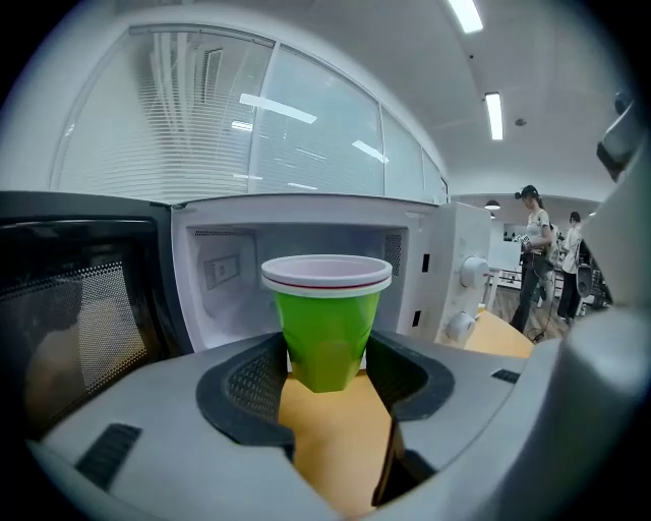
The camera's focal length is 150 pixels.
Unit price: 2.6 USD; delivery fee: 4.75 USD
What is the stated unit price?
2.6 USD
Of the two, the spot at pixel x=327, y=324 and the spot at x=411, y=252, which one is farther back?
spot at x=411, y=252
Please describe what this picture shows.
A gripper holds a green cup, with what appears to be a stack of pale rims at its top, in front of an open white microwave in a bright room where people stand in the background.
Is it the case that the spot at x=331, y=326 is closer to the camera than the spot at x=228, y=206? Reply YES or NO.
YES
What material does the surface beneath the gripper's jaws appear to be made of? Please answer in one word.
Wood
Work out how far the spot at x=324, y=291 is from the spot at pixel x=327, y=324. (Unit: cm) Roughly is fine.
2
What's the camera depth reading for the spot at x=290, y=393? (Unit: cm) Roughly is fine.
18
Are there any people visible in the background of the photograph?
Yes, people are visible in the background on the right.
